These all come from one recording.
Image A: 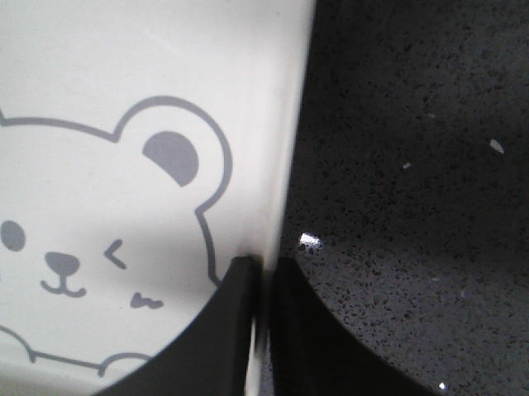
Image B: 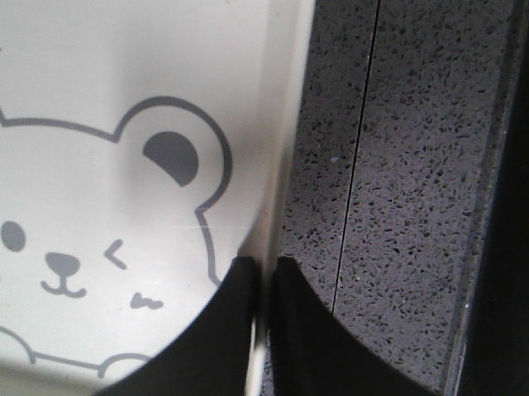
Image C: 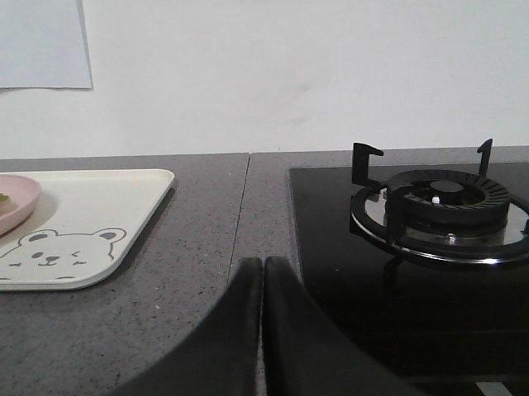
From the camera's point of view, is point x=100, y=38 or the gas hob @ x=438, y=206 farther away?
Point x=100, y=38 is farther.
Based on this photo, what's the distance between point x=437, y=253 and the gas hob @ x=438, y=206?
Roughly 1.9in in a straight line.
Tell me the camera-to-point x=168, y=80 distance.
The camera is 25.7in from point x=168, y=80.
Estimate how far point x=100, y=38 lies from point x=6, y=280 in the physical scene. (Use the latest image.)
~16.7in
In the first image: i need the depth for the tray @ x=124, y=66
That's 4.3in.
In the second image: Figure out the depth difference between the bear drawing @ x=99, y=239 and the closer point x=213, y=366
By about 2.7in.
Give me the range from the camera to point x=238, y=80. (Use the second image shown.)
Looks like 4.7in.
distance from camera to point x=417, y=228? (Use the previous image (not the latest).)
7.8in, roughly.
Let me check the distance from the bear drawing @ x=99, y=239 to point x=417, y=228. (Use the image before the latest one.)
My estimate is 5.6in.
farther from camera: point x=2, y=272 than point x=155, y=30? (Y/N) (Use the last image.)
N
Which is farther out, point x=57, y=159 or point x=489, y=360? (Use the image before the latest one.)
The more distant is point x=489, y=360.
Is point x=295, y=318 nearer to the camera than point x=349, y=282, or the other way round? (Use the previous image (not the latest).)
Point x=295, y=318 is in front.
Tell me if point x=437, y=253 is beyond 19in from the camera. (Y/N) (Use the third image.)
N
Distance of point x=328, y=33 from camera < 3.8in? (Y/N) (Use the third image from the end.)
N
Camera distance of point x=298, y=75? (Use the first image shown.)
Point x=298, y=75 sits about 4.9in away.
